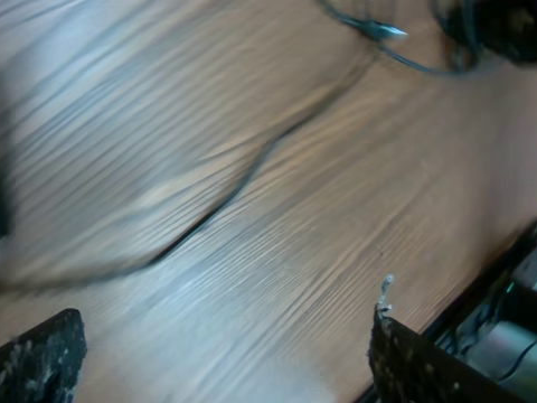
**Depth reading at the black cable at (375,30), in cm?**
31.3 centimetres.

